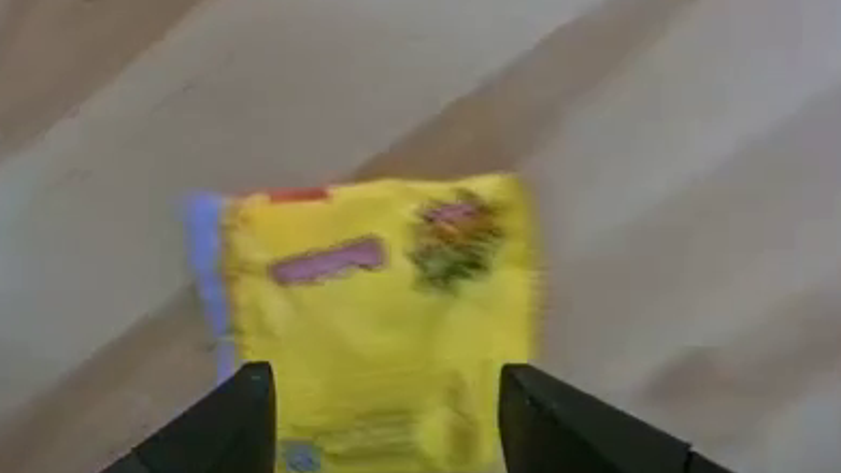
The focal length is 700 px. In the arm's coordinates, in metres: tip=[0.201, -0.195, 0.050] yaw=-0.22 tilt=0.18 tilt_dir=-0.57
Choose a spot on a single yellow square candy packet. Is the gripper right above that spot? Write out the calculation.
Single yellow square candy packet: at (379, 319)
Where the gripper would land: (336, 273)
Offset right in the picture: about 0.009 m
Offset up in the picture: about -0.011 m
Picture right, in the arm's axes = (cos(yaw), sin(yaw)) = (cos(-0.22), sin(-0.22)) = (0.976, -0.218)
Picture up, in the arm's axes = (-sin(yaw), cos(yaw)) = (0.218, 0.976)
Move = offset right * picture right + offset up * picture up = 0.009 * (0.976, -0.218) + (-0.011) * (0.218, 0.976) = (0.006, -0.013) m
Target = tip + move = (0.201, -0.195) + (0.006, -0.013) = (0.207, -0.208) m
Length of the move = sqrt(0.006^2 + (-0.013)^2) = 0.014 m
Lined up (within 0.02 m)? 0.014 < 0.02, so yes
